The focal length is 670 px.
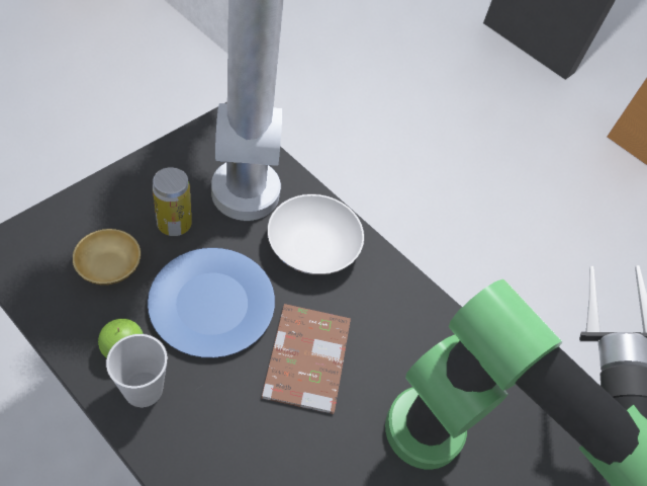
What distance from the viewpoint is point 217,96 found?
260.5cm

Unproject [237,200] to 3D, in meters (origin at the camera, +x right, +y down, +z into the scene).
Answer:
(-0.159, -0.077, 1.235)

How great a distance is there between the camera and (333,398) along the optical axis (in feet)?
3.503

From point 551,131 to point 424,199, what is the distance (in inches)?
27.77

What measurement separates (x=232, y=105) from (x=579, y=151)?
201.3cm

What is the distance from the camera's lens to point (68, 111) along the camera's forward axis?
2461mm

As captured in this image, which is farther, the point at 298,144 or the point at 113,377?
the point at 298,144

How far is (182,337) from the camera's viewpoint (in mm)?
1092

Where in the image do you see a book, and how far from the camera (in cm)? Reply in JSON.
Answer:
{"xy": [307, 359], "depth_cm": 110.0}

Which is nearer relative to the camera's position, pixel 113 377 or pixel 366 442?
pixel 113 377

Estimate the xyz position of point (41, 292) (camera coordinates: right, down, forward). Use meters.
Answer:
(-0.469, 0.082, 1.118)

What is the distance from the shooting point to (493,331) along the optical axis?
2.640ft

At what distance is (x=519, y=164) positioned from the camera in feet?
8.552

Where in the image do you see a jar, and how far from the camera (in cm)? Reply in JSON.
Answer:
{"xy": [172, 201], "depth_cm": 112.8}

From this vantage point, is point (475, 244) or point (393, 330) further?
point (475, 244)

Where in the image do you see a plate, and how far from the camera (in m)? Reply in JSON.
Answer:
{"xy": [211, 302], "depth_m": 1.144}

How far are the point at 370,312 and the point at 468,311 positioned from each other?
37.0 centimetres

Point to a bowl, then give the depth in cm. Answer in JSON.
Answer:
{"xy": [315, 234], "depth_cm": 125.4}

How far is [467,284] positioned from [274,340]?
126.5 cm

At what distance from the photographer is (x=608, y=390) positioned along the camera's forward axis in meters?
0.890

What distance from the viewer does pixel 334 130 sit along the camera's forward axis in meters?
2.583
